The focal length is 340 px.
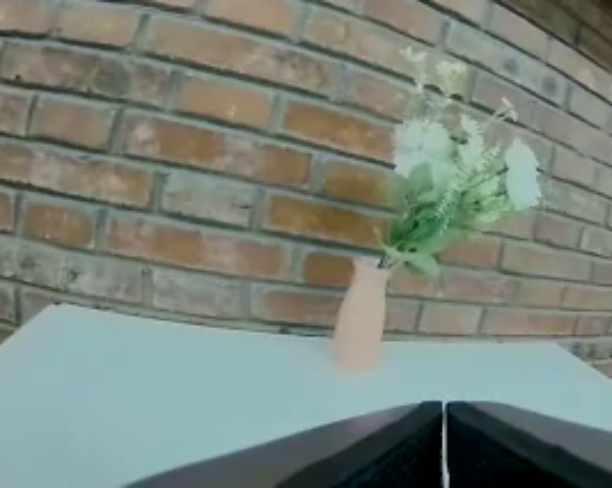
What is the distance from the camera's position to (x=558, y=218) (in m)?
0.470

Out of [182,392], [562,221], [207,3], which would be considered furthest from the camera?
[562,221]

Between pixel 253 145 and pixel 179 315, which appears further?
pixel 179 315

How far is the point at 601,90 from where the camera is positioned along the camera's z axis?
1.379 feet

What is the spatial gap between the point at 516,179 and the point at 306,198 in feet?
0.830

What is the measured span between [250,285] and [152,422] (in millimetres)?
204

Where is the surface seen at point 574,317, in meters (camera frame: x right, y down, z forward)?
(0.498, 0.151, 0.518)

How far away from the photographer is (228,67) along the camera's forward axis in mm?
394

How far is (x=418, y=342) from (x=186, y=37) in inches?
19.80

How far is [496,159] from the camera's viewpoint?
11.06 inches

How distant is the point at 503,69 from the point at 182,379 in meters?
0.557

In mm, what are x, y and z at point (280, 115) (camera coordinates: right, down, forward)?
(-35, -150, 410)

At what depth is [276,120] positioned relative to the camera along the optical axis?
0.411m

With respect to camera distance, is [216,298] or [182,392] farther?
[216,298]

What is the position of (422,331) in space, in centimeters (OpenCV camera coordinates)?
(16.8, 13.3, 49.0)

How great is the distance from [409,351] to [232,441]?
27.2cm

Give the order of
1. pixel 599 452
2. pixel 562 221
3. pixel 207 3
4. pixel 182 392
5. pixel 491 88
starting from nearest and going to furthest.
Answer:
pixel 599 452 → pixel 182 392 → pixel 207 3 → pixel 491 88 → pixel 562 221

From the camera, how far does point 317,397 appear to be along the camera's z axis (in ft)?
1.138

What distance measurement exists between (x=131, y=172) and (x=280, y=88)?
197 millimetres

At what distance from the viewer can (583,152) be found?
445mm

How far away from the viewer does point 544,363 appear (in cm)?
44.4

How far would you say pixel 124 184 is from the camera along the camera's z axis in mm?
414
